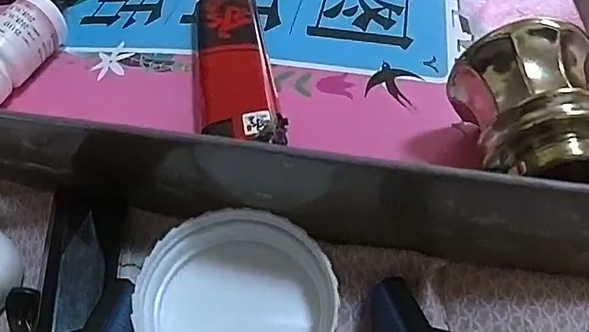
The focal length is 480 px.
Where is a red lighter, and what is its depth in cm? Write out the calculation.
Pixel: (233, 62)
Opposite edges: (195, 77), (269, 65)
Size in the image = √((269 - 195)² + (77 - 65)²) = 75 px
Physical size ≈ 2.3 cm
Depth = focal length × physical size / size in the image = 480 × 2.3 / 75 = 14.7 cm
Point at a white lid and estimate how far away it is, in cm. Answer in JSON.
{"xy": [237, 320], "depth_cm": 11.0}
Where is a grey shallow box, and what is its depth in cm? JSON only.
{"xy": [421, 200], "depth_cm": 9.9}
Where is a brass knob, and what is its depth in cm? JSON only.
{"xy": [537, 102], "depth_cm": 9.3}
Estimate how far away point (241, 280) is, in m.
0.12
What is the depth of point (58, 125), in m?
0.11
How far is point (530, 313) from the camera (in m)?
0.10
